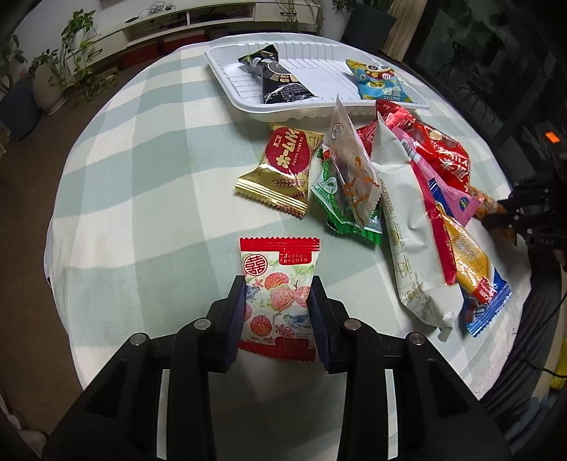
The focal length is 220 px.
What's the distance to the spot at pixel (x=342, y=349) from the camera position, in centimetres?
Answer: Approximately 6.7 cm
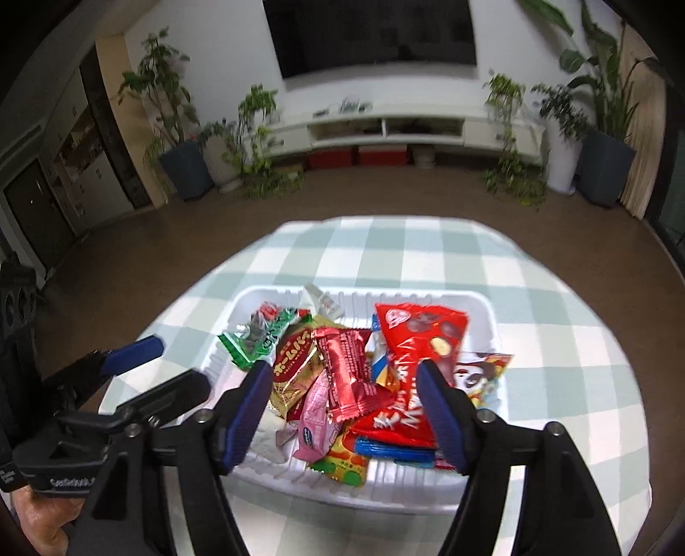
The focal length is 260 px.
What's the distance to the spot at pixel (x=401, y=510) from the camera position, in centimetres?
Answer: Approximately 12.8 cm
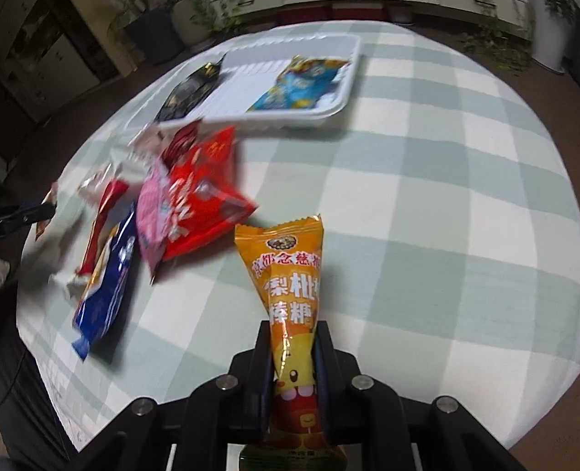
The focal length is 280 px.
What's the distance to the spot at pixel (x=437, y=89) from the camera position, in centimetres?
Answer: Approximately 24.1 cm
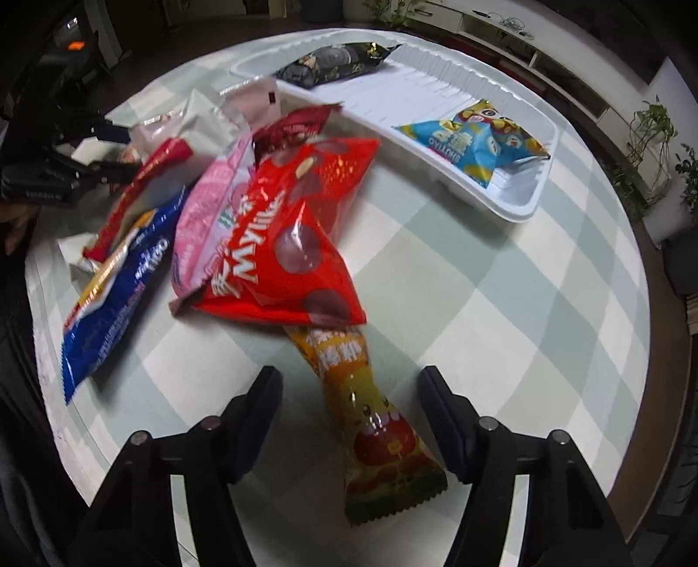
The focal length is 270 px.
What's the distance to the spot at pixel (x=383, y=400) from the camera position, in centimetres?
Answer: Approximately 9.4 cm
